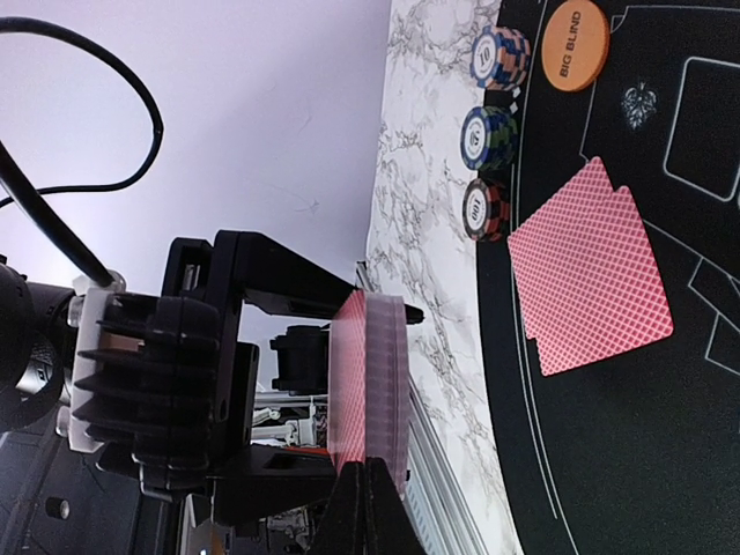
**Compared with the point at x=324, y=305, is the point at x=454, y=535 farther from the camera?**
Yes.

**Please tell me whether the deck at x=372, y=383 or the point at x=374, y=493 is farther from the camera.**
The deck at x=372, y=383.

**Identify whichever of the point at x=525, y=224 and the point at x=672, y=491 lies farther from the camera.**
The point at x=525, y=224.

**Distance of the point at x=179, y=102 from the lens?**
51.8 centimetres.

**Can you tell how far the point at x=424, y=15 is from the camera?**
35.1 centimetres.

